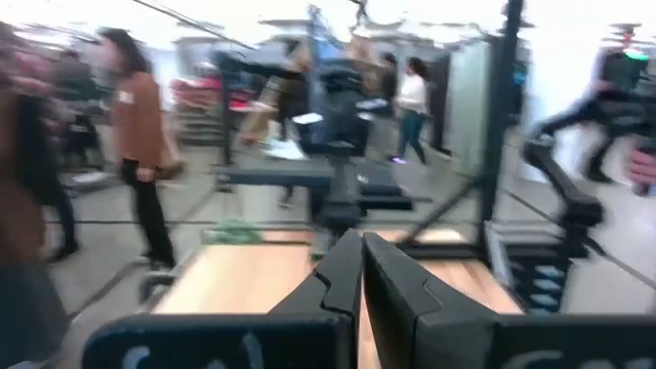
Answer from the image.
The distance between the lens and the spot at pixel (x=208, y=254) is 2.4 ft.
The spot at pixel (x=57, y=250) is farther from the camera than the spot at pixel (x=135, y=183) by 1.7 ft.
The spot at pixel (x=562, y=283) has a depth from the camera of 2.7 ft.
